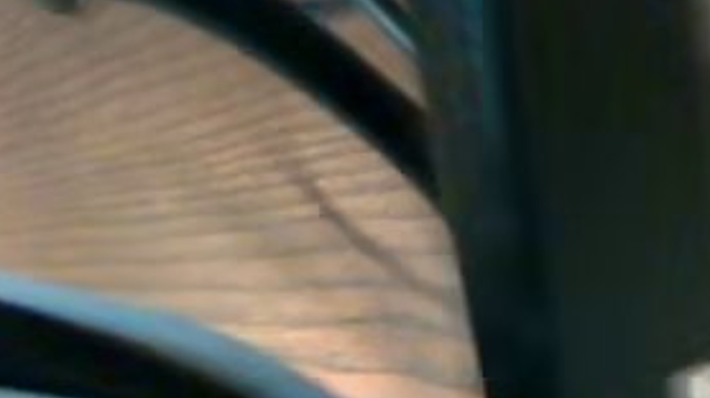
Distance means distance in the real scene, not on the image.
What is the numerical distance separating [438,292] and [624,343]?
8.9cm

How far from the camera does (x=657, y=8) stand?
6.6cm

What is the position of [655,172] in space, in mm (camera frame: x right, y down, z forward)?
(25, -2, 67)

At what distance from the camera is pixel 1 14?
236mm

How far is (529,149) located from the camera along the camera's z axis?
0.06m

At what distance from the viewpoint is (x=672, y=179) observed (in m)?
0.07

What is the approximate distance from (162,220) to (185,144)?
2.4cm

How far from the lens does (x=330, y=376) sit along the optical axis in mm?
183

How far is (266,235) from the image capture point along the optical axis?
185 mm

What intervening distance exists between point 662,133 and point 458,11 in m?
0.02

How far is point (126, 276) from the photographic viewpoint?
9.05 inches

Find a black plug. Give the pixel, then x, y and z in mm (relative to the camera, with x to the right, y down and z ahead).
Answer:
(558, 110), at (16, -7, 64)

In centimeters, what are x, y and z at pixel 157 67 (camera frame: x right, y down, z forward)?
(-4.3, -2.9, 19.6)

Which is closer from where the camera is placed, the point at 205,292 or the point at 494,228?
the point at 494,228

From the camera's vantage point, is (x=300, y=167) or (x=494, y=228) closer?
(x=494, y=228)

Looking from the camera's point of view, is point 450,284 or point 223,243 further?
point 223,243

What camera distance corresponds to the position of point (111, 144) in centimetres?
21.8
